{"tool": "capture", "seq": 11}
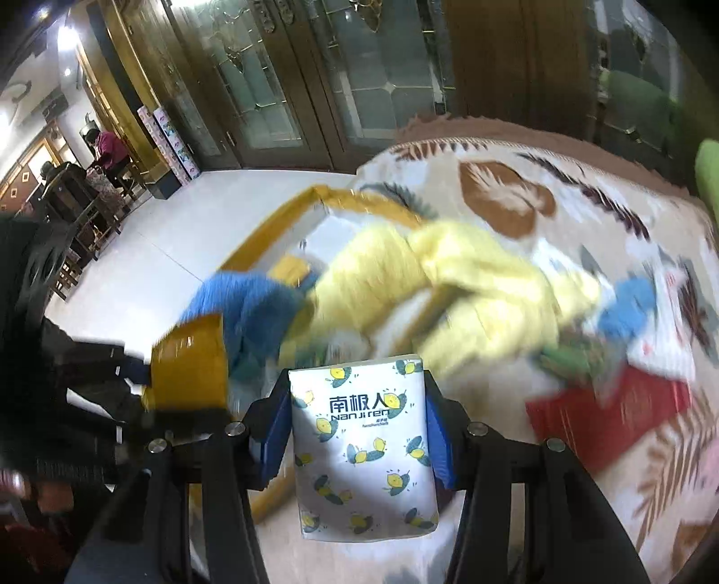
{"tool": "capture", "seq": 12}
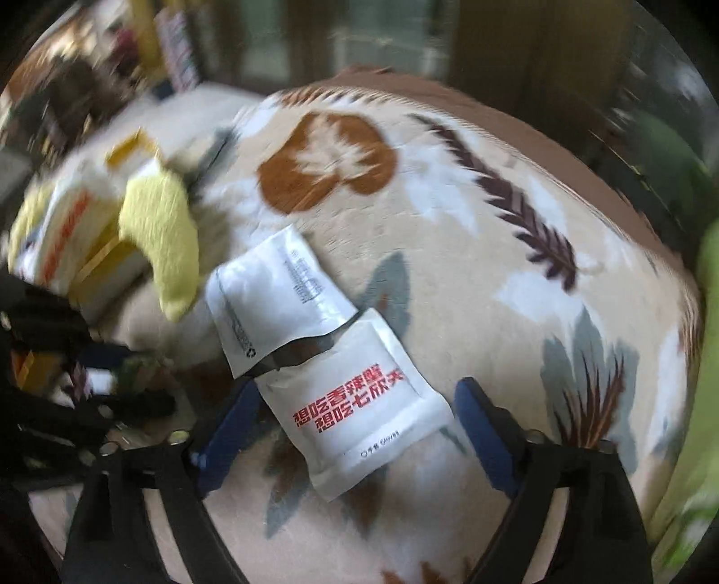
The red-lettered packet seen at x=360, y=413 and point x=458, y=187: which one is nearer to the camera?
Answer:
The red-lettered packet seen at x=360, y=413
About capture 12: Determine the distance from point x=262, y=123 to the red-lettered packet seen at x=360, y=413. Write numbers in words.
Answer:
Twenty-eight centimetres
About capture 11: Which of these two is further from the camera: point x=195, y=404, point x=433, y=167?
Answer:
Point x=433, y=167
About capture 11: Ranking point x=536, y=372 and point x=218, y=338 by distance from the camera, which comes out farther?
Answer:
Point x=536, y=372
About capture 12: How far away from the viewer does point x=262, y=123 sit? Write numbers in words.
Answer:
Twenty-three centimetres
